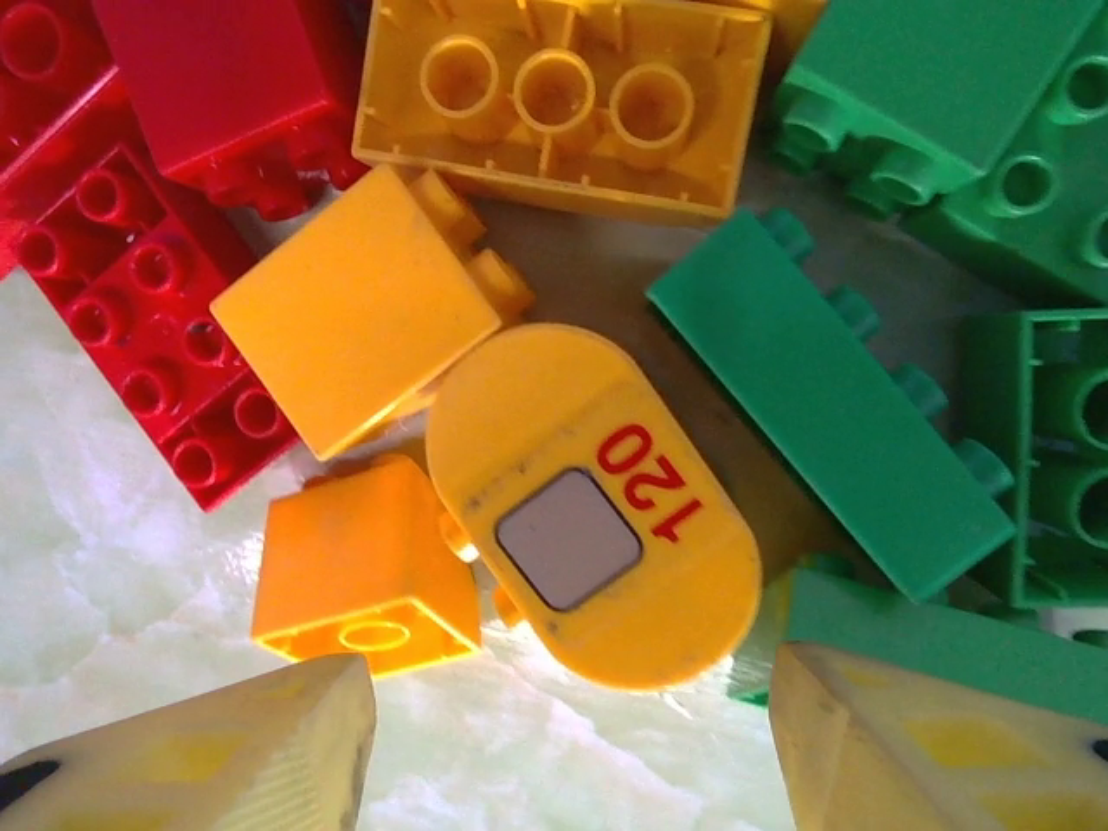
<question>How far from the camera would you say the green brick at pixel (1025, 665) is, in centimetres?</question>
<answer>The depth is 10.4 centimetres.</answer>
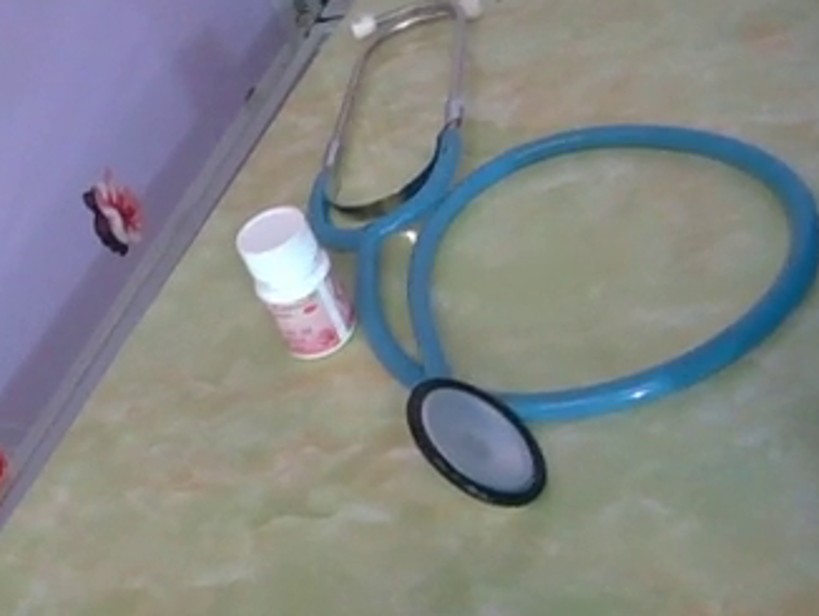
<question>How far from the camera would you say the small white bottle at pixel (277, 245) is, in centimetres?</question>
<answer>The depth is 33.3 centimetres.</answer>
